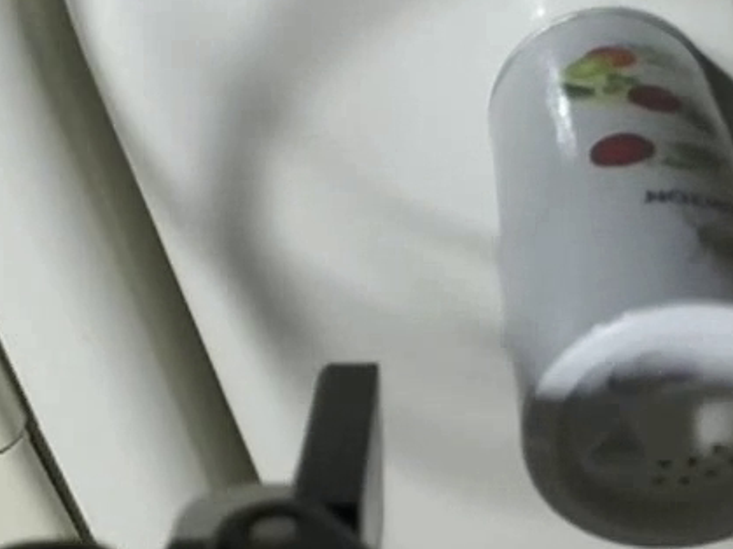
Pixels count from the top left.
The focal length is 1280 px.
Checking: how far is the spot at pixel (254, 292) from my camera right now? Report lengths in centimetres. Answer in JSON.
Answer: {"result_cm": 25.6}
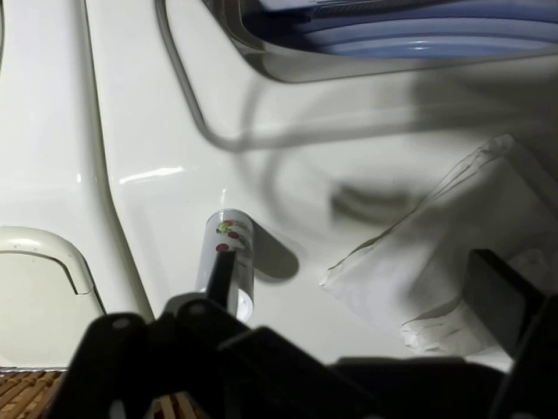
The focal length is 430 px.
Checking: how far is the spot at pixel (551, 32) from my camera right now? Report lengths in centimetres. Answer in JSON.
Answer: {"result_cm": 34.9}
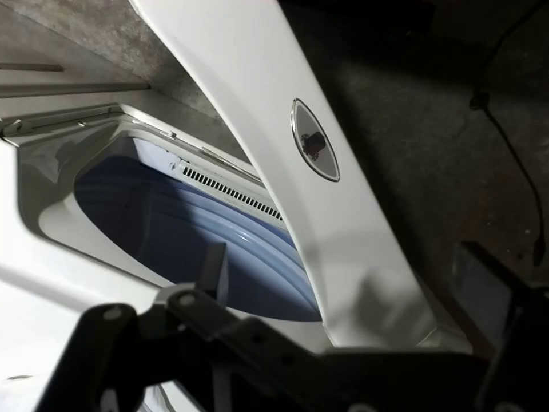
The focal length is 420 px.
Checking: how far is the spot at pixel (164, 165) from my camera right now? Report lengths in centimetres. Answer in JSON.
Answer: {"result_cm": 82.8}
